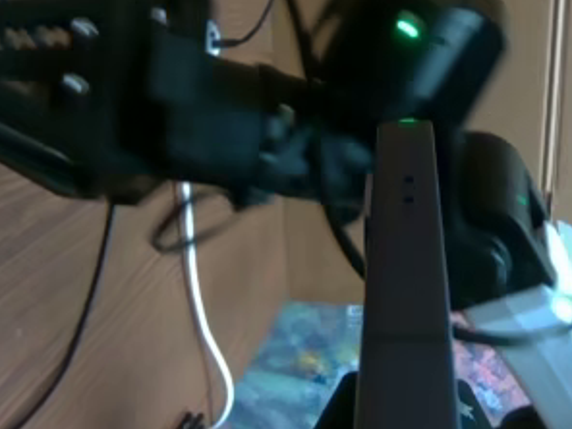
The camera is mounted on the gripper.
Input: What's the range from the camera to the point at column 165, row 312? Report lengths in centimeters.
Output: about 68.9 centimeters
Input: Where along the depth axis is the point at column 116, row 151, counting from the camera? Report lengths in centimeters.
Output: about 23.6 centimeters
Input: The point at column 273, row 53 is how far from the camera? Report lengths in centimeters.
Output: about 98.6 centimeters
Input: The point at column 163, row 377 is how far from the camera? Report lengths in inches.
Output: about 27.2 inches
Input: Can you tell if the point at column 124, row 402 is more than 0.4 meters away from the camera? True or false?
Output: true
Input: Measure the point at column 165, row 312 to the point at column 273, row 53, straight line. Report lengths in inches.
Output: about 18.5 inches
